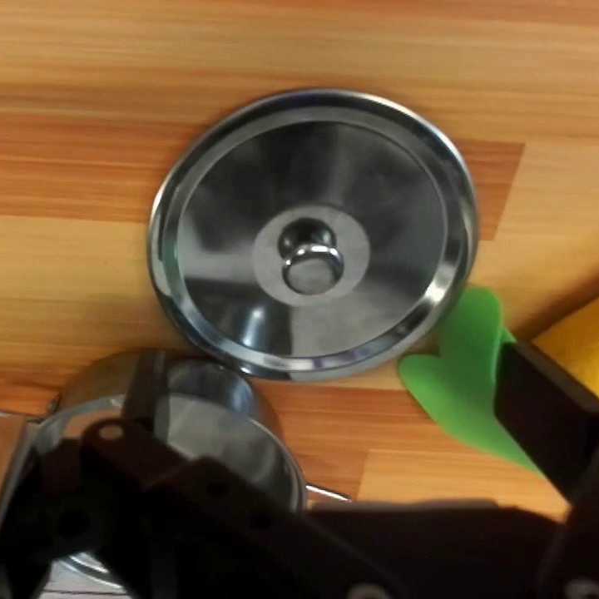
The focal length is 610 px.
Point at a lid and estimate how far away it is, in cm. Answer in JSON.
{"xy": [311, 235], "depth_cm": 18.2}
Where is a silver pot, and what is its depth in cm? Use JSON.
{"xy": [222, 427], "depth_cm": 19.6}
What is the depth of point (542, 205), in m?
0.18
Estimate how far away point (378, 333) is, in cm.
20.2
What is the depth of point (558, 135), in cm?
16.7
